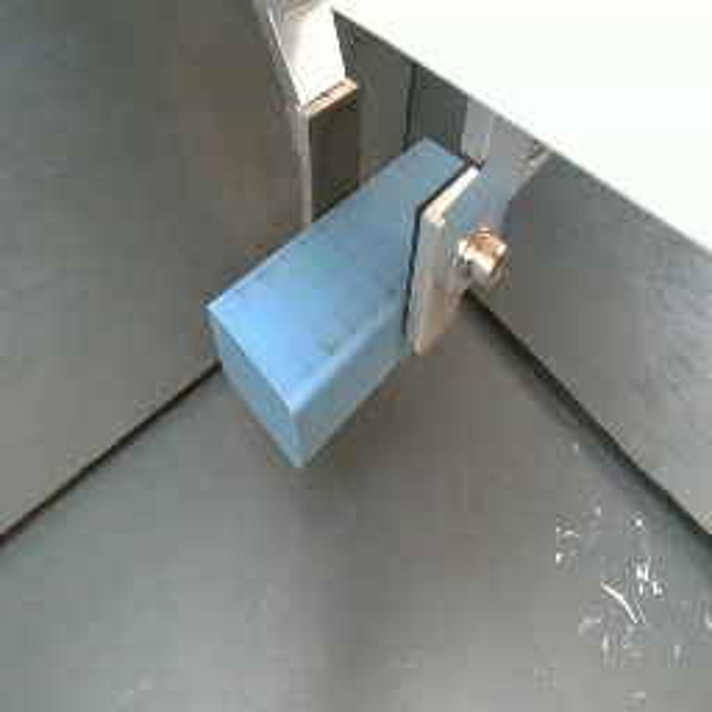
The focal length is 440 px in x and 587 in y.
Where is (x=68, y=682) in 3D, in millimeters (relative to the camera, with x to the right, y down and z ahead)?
(-103, 89, 158)

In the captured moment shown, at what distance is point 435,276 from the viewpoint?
0.123m

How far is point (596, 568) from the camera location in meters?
0.181

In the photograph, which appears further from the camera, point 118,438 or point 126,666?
point 118,438

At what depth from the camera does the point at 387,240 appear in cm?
15.2

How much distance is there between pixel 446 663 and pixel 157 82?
0.212 metres

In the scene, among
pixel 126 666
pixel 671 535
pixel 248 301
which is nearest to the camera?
pixel 248 301

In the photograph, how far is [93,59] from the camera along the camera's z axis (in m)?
0.171

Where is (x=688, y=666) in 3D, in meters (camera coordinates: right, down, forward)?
(0.131, 0.088, 0.166)

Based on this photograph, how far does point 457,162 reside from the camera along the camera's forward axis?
17.6 cm

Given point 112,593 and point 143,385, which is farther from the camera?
point 143,385

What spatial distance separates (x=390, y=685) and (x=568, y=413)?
0.127 m

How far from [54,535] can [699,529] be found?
10.90 inches

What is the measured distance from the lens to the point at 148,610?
16.9cm

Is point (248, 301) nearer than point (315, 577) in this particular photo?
Yes

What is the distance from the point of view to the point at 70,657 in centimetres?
16.2

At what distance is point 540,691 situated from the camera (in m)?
0.161

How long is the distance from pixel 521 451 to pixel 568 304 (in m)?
0.057

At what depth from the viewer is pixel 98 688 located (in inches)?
6.22

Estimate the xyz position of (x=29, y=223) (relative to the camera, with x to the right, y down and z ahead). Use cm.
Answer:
(-12.3, -3.9, 16.7)

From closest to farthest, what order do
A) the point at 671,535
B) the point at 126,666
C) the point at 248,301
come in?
the point at 248,301 < the point at 126,666 < the point at 671,535

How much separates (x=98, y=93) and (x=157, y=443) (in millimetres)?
113

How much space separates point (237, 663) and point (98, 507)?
80 mm
